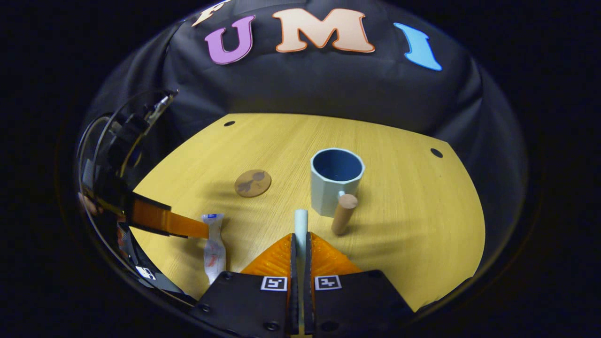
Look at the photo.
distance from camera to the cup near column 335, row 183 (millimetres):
173
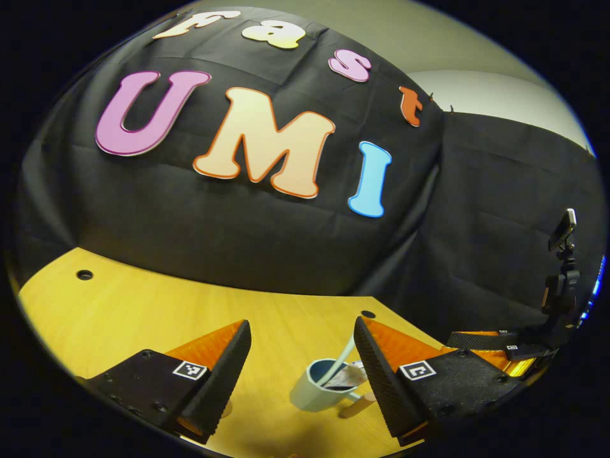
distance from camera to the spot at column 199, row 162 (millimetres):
429
